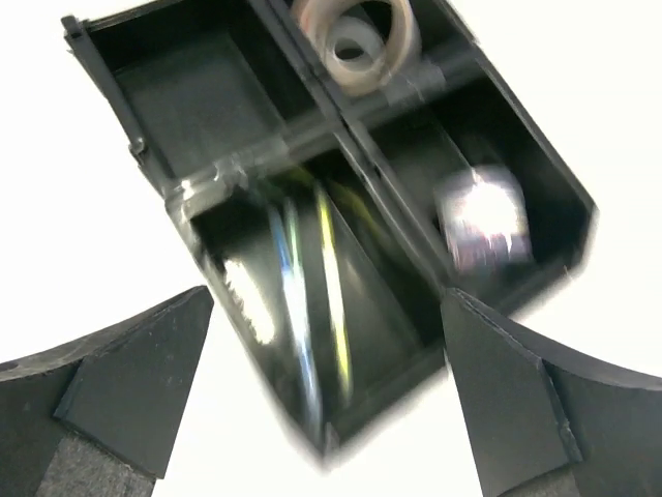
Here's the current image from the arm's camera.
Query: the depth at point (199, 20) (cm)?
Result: About 33.1cm from the camera.
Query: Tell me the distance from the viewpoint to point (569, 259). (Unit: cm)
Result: Maybe 30.0cm.
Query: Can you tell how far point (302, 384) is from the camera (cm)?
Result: 28.7cm.
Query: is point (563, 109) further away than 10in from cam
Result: Yes
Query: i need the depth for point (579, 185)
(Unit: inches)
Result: 10.9in, roughly.
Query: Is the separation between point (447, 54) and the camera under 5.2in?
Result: No
